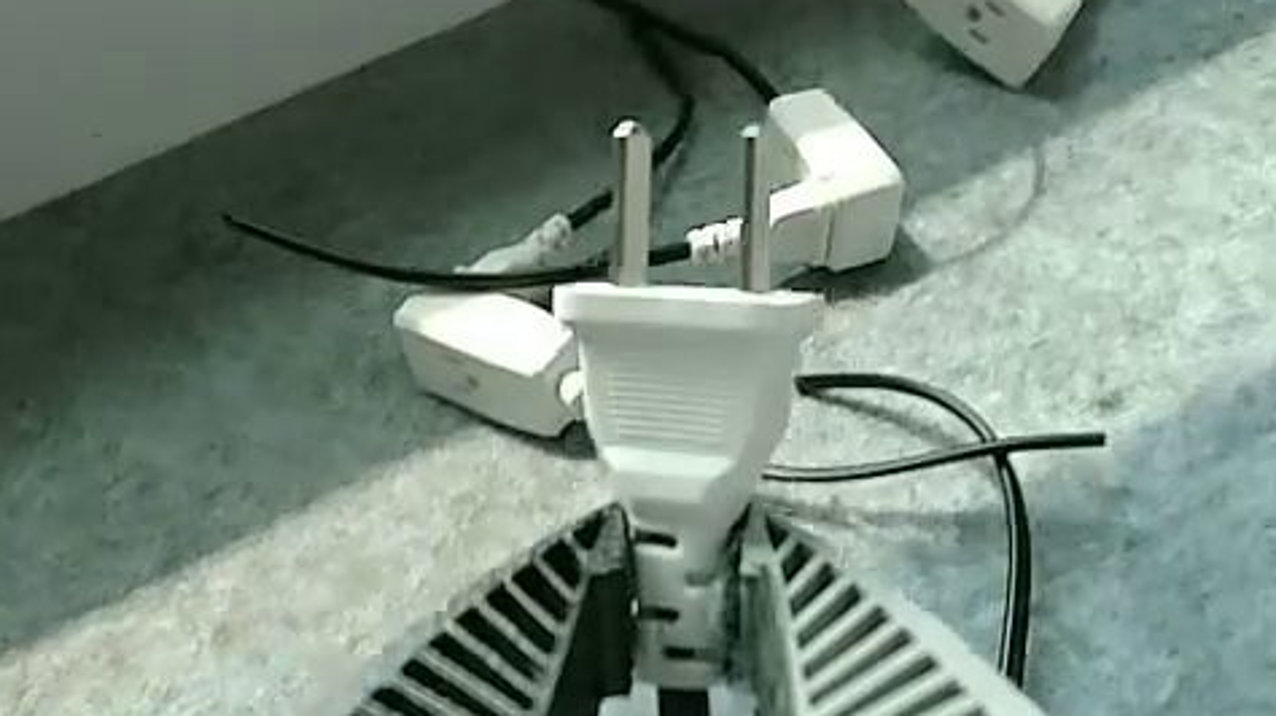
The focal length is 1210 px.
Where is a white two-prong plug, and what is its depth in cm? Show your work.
Location: (685, 364)
Edge pixels: (582, 371), (784, 426)
Size in pixels = √((784 − 582)² + (426 − 371)²) = 209 px
Actual size ≈ 2.2 cm
Distance = focal length × actual size ÷ size in pixels = 1210 × 2.2 ÷ 209 = 12.7 cm
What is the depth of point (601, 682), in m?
0.123
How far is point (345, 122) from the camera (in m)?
0.425
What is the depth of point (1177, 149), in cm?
35.5
